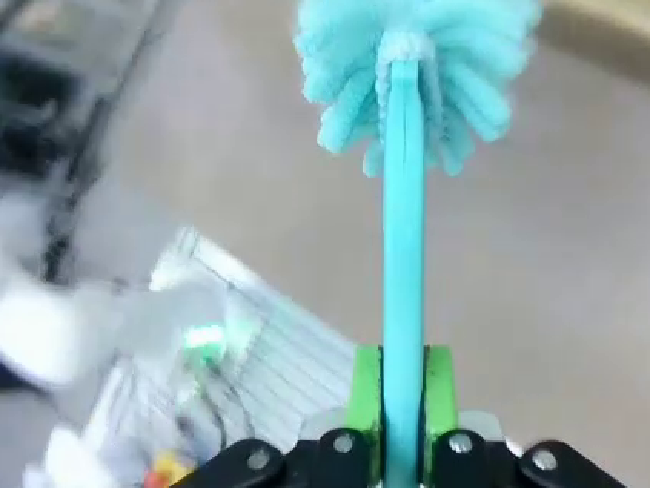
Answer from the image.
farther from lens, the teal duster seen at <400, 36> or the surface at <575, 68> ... The surface at <575, 68>
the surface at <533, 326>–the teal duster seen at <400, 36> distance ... 49.3 cm
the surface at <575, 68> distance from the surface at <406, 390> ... 53.4 cm
